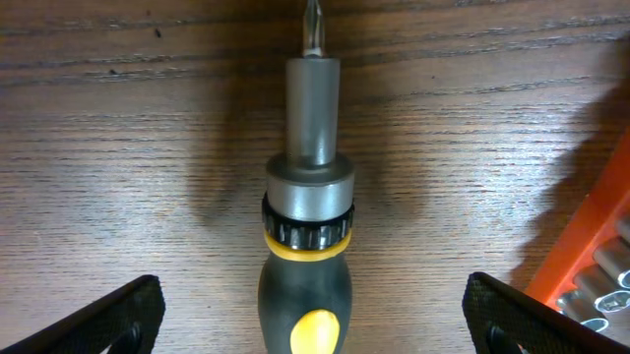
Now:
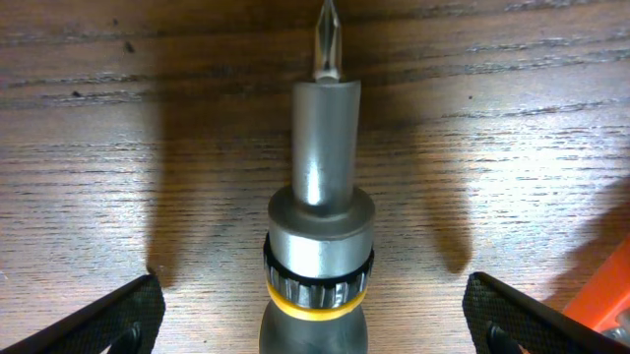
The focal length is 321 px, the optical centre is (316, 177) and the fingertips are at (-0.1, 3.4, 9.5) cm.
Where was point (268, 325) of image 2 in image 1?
[265, 276]
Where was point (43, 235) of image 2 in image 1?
[74, 198]
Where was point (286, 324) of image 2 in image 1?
[281, 270]
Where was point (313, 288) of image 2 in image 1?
[302, 230]
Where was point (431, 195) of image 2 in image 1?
[406, 164]
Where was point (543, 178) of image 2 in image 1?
[501, 150]
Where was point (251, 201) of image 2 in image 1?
[252, 167]
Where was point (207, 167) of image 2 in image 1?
[216, 136]
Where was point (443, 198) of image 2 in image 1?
[416, 167]
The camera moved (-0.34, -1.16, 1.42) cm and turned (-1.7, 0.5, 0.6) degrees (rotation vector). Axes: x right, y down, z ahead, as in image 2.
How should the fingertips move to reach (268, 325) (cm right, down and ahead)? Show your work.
Same point in image 1: (265, 276)
Lens distortion: small
Corrected for the turn = (265, 276) rotated by (1.7, -0.5, -0.6) degrees = (264, 266)
Shift in y = 266 - 325 = -59 px
Pixels from centre = 266 - 177 = 89 px
Depth = (focal length * move down - pixels from centre * move ahead) / shift = (321 * (-1.16) - 89 * 1.42) / (-59) = (-372.36 - 126.38) / (-59) = -498.74 / (-59) = 8.5 cm
Right of the camera = (x - centre x) * depth / focal length = (268 - 316) * 8.5 / 321 = -1.3 cm
Down from the camera = (y - centre y) * depth / focal length = (325 - 177) * 8.5 / 321 = 3.9 cm
Offset = (right, down, depth) - fingertips = (-1.3, 3.9, 8.5) - (-0.1, 3.4, 9.5) = (-1.2, 0.5, -1.0) cm
Would the fingertips close on that exact spot? yes
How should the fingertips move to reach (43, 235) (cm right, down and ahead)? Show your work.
Same point in image 1: (74, 198)
Lens distortion: small
Corrected for the turn = (74, 198) rotated by (1.7, -0.5, -0.6) degrees = (70, 191)
Shift in y = 191 - 235 = -44 px
Pixels from centre = 191 - 177 = 14 px
Depth = (focal length * move down - pixels from centre * move ahead) / shift = (321 * (-1.16) - 14 * 1.42) / (-44) = (-372.36 - 19.88) / (-44) = -392.24 / (-44) = 8.9 cm
Right of the camera = (x - centre x) * depth / focal length = (43 - 316) * 8.9 / 321 = -7.6 cm
Down from the camera = (y - centre y) * depth / focal length = (235 - 177) * 8.9 / 321 = 1.6 cm
Offset = (right, down, depth) - fingertips = (-7.6, 1.6, 8.9) - (-0.1, 3.4, 9.5) = (-7.5, -1.8, -0.6) cm
Would the fingertips close on that exact spot? no
